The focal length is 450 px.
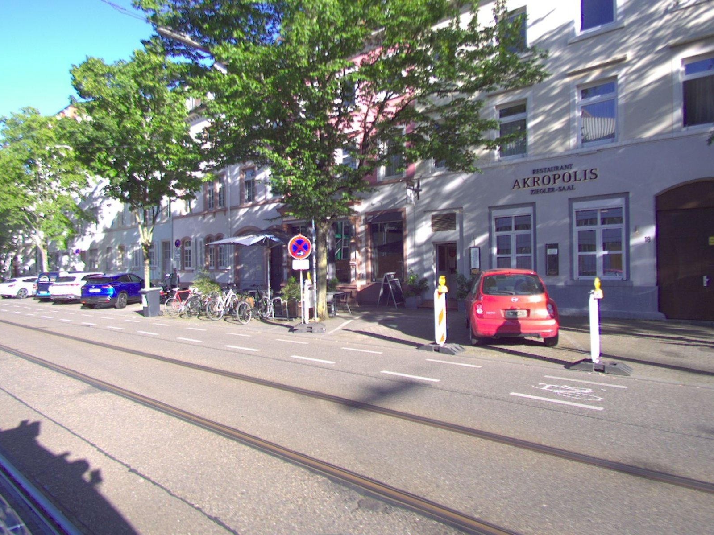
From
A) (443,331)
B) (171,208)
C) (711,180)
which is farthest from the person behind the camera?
(171,208)

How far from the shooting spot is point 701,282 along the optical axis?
38.7 feet

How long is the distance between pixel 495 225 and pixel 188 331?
33.3 ft

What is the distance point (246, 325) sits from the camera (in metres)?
11.9

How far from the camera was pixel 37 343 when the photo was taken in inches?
335

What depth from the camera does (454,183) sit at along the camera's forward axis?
15634 mm

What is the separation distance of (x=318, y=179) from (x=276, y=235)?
7.67 feet

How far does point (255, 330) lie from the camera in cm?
1087

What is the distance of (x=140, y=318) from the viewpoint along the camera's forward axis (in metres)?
13.9

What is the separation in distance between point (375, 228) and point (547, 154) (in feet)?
22.8

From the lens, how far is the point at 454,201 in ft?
51.4

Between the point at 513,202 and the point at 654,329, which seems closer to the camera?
the point at 654,329

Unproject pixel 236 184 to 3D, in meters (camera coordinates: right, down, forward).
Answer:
(-6.42, -4.28, 23.28)

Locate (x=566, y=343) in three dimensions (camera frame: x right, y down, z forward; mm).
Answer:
(3868, 1367, 8487)

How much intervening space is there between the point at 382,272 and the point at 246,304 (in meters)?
6.91

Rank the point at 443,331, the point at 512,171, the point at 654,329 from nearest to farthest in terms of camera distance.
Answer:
the point at 443,331
the point at 654,329
the point at 512,171

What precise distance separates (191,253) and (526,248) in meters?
19.1

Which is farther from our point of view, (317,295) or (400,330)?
(317,295)

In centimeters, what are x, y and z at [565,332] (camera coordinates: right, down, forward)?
(415, 126, 916)

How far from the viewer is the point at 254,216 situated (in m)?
22.4

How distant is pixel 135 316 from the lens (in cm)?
1471

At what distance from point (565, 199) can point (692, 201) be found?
2950 mm

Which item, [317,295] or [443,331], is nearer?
[443,331]
